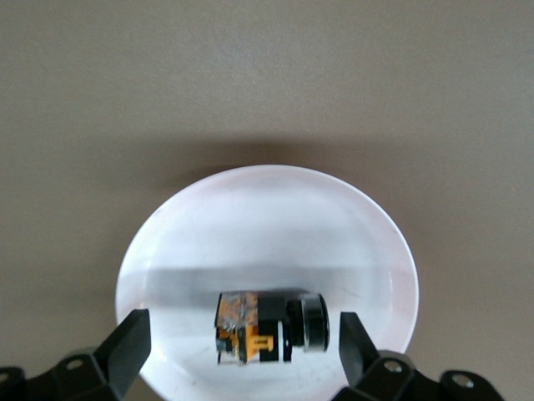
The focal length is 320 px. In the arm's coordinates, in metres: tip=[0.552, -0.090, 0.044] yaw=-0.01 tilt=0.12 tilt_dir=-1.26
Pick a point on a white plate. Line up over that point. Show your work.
White plate: pixel (256, 227)
Going straight down, the gripper lands at: (248, 276)
Gap right in the image ~ 0.006 m
Gap up in the image ~ 0.034 m
Image right, in the arm's axes = (cos(yaw), sin(yaw)) = (cos(-0.01), sin(-0.01)) = (1.000, -0.010)
Image up, in the arm's axes = (-sin(yaw), cos(yaw)) = (0.010, 1.000)
Move = gap right * image right + gap up * image up = 0.006 * (1.000, -0.010) + 0.034 * (0.010, 1.000) = (0.006, 0.034) m
New position = tip + move = (0.552, -0.090) + (0.006, 0.034) = (0.558, -0.056) m
Distance to move = sqrt(0.006**2 + 0.034**2) = 0.035 m
Lined up already (within 0.02 m)? 0.035 >= 0.02, so no
